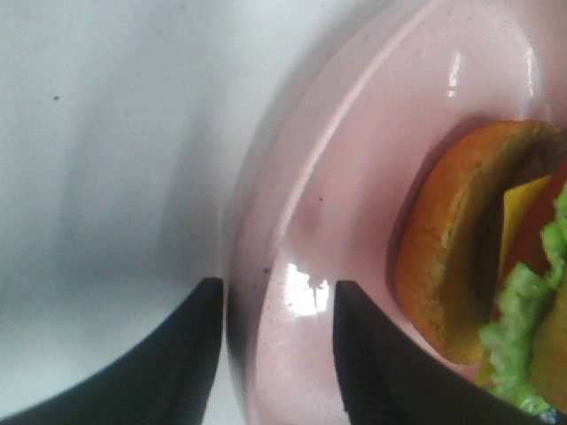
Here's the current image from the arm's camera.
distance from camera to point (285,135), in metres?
around 0.123 metres
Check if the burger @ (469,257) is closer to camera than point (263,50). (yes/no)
no
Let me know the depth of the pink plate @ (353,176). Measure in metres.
around 0.144 metres
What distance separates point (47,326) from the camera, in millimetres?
around 108 millimetres
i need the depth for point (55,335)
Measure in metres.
around 0.110 metres
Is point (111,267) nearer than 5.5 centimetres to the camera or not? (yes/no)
no
